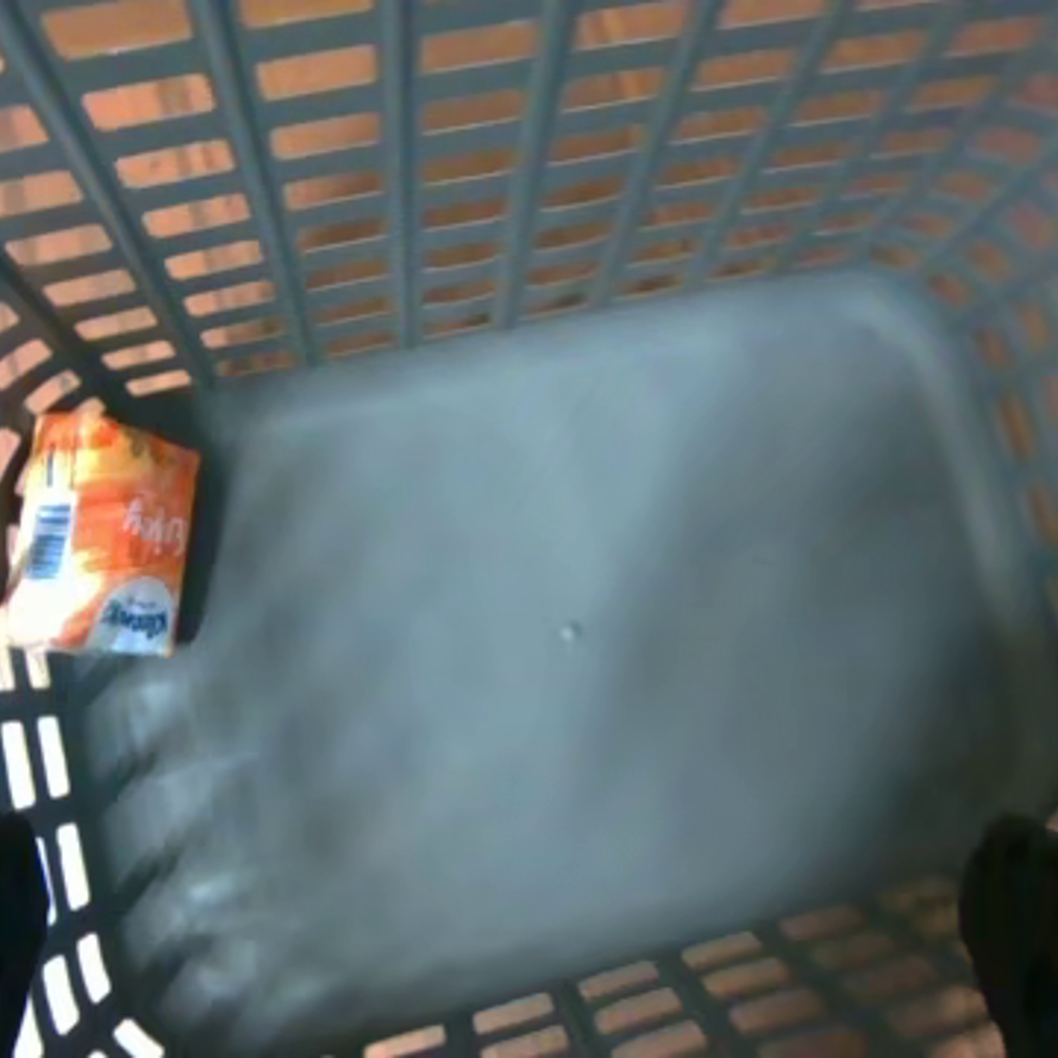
Operator: Sanity check: how long is the orange box at (98, 559) really?
Robot: 7.3 cm
